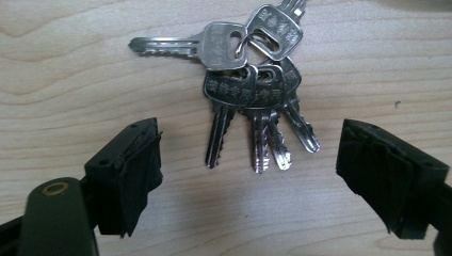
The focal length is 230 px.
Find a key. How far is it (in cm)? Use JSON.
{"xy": [208, 46], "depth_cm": 10.2}
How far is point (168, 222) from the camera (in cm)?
11.7
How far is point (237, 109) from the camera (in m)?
0.107
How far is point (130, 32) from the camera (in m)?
0.101
